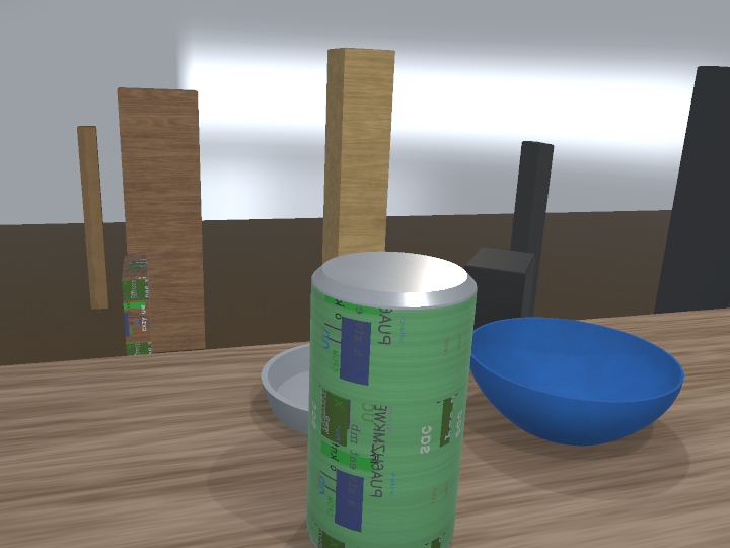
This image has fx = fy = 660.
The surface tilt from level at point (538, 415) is 63°.
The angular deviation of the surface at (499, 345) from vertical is 26°.
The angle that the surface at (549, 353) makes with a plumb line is 36°.
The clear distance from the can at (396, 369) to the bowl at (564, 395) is 6.6 cm.
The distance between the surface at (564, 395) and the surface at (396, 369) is 22.7 cm.
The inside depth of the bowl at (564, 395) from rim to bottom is 3.9 cm.
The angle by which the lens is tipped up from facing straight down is 73°.
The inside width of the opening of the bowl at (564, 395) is 12.1 cm.
